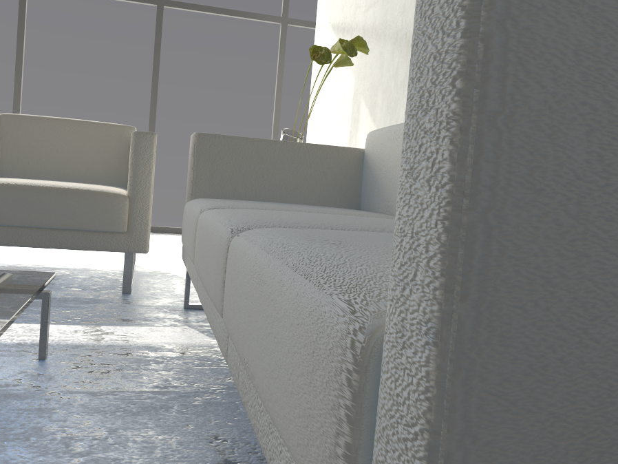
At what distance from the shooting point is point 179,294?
7.45ft

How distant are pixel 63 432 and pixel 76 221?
124 cm

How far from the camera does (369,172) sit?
2.06 metres

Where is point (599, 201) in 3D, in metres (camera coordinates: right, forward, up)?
(0.14, 0.29, 0.01)

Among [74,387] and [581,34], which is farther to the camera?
[74,387]

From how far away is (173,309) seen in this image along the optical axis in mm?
2013

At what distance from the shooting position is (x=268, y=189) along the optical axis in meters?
2.06

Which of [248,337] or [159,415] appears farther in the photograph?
[159,415]

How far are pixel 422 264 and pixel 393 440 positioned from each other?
0.09 metres

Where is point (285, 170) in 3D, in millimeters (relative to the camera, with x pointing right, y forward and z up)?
(-79, 2074, 210)

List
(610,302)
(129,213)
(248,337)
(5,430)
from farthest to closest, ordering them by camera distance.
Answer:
(129,213) → (5,430) → (248,337) → (610,302)

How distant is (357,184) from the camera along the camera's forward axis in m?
2.14

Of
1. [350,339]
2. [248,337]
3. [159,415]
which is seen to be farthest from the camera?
[159,415]

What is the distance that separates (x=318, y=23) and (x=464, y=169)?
3.71m

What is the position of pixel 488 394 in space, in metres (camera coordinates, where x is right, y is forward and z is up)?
(0.08, 0.28, -0.07)

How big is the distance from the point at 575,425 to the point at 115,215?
2.02 meters

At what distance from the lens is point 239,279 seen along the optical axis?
740 millimetres

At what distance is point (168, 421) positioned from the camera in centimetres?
109

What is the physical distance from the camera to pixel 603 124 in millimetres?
286

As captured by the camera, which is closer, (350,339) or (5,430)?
(350,339)

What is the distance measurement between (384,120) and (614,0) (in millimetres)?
2354

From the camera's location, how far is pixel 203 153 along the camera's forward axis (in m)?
2.00

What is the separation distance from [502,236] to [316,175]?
184 centimetres
